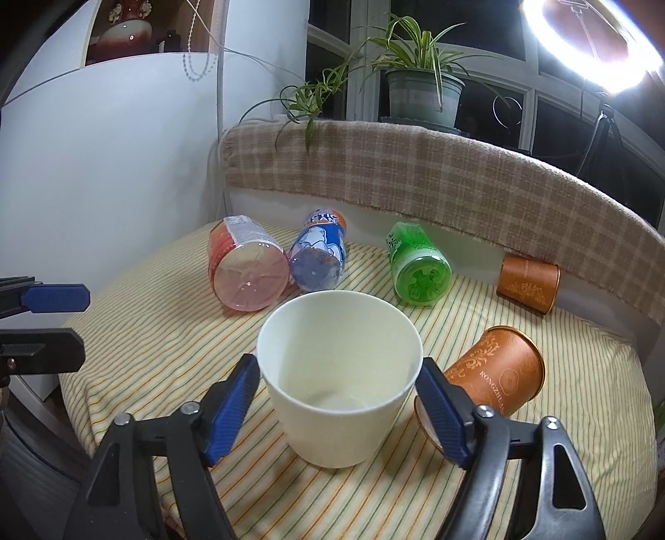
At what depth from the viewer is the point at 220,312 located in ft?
0.850

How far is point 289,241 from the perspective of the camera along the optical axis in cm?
40.5

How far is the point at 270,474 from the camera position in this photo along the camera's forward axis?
132mm

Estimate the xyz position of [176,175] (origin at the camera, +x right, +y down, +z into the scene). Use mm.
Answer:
(-313, -223, 400)

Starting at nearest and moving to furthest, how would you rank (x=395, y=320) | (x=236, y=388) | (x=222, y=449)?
(x=222, y=449), (x=236, y=388), (x=395, y=320)

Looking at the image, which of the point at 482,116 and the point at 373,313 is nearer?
the point at 373,313

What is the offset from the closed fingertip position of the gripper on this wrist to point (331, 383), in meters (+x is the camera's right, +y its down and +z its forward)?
(-0.003, 0.027, 0.032)

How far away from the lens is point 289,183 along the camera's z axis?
425mm

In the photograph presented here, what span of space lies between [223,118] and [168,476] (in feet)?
1.973

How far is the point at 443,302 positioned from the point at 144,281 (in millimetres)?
414

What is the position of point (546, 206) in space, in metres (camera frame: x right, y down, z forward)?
(0.277, -0.106, 0.234)

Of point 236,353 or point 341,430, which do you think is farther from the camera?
point 236,353

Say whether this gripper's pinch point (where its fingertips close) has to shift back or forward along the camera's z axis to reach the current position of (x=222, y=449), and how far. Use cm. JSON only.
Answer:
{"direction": "back", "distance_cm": 6.3}

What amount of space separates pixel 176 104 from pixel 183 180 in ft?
0.539

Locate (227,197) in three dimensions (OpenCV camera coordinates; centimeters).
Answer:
(-24.2, -20.5, 51.9)

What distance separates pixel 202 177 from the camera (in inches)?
18.08

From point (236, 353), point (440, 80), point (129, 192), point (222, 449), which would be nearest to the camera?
point (222, 449)

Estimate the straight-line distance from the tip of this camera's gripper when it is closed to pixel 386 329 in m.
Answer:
0.031

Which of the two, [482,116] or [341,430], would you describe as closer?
[341,430]

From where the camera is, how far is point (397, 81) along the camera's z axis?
1.075 feet

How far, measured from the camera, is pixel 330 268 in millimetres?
273

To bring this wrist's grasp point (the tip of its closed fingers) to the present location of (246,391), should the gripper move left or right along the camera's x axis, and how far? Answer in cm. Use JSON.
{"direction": "left", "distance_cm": 3.7}

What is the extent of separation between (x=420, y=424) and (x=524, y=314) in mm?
227

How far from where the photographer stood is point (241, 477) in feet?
0.415

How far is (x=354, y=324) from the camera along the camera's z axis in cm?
14.6

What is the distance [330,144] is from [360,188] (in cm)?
8.7

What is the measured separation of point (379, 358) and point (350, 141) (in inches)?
12.64
